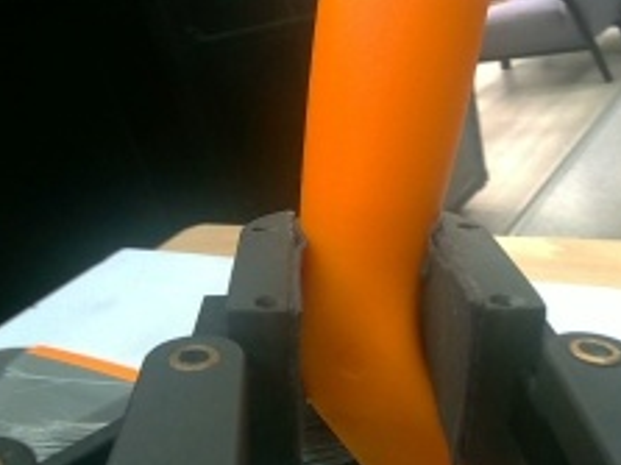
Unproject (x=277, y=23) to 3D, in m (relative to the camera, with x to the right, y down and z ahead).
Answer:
(-0.076, -0.475, 1.412)

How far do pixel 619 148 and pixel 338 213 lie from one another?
2585 millimetres

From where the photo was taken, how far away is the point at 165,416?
6.0 cm

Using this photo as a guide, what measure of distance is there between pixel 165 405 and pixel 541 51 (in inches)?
144.94

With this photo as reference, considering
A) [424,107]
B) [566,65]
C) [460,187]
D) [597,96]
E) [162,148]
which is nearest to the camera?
[424,107]

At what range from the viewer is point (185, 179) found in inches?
59.26

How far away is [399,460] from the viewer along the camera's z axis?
3.64 inches

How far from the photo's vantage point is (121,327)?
0.517 m

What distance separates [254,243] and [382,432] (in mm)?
35

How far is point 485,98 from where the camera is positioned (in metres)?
3.492

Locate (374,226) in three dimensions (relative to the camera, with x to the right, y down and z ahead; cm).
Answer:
(0.9, -0.1, 8.8)

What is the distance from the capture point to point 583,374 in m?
0.067

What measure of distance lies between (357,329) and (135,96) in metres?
1.444

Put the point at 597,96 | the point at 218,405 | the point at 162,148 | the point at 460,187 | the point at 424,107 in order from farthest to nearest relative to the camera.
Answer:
the point at 597,96, the point at 460,187, the point at 162,148, the point at 424,107, the point at 218,405

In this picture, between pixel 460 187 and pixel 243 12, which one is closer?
pixel 243 12

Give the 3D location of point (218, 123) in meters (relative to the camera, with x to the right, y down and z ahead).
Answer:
(-0.219, -0.258, 1.468)

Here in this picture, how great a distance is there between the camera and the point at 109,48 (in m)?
1.398

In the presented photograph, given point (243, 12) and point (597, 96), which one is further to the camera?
point (597, 96)

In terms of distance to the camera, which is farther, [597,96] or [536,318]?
[597,96]

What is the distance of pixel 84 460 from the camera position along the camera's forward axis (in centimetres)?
6.7

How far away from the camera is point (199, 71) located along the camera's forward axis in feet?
4.655

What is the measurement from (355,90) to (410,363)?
4.1cm

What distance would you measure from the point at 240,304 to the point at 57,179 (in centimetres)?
131.8
